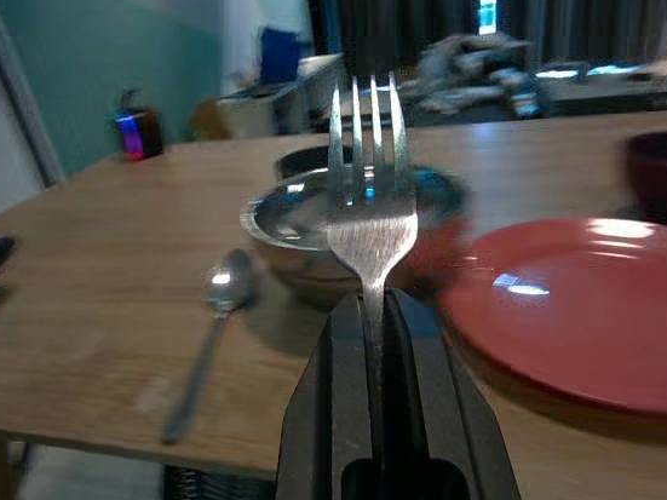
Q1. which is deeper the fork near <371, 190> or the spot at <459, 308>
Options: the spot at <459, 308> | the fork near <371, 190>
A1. the spot at <459, 308>

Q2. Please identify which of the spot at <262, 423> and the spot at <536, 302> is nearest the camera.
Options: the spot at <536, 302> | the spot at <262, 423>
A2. the spot at <262, 423>

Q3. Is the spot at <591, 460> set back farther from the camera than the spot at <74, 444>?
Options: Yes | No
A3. No

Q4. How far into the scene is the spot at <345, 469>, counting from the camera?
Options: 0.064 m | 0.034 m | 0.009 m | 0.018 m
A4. 0.064 m

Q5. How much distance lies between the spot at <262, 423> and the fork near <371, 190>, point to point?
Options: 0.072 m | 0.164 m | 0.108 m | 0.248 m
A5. 0.164 m

